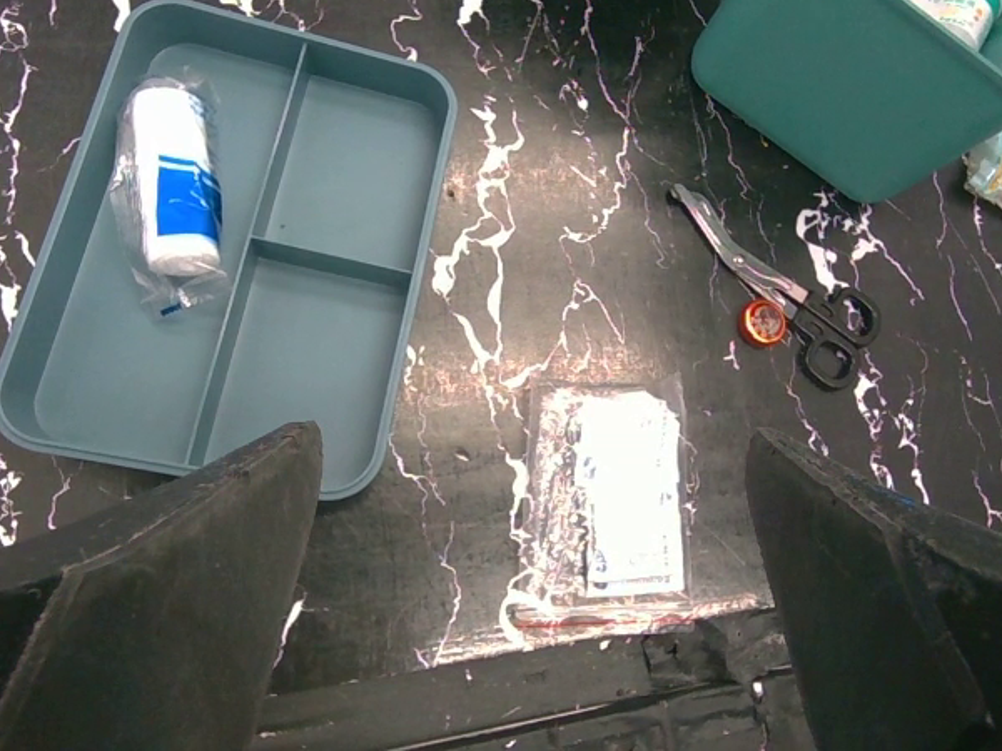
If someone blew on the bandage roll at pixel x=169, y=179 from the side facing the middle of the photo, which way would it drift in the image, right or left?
left
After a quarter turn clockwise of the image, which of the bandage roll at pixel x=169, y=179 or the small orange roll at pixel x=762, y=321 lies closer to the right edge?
the bandage roll
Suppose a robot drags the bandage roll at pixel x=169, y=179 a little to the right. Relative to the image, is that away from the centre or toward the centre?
toward the centre
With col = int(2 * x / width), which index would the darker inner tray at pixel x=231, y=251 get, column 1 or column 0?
column 0
